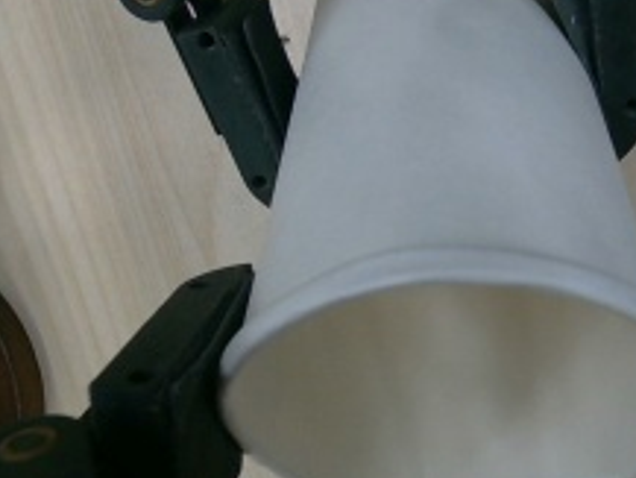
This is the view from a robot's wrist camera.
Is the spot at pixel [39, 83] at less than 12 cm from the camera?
No.
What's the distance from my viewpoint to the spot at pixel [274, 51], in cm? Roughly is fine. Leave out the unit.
13
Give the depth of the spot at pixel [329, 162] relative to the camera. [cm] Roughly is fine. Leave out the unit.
7
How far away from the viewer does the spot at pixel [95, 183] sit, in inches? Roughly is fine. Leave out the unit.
9
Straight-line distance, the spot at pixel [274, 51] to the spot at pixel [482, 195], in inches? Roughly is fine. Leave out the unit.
3
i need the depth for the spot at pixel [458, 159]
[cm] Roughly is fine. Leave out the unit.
6
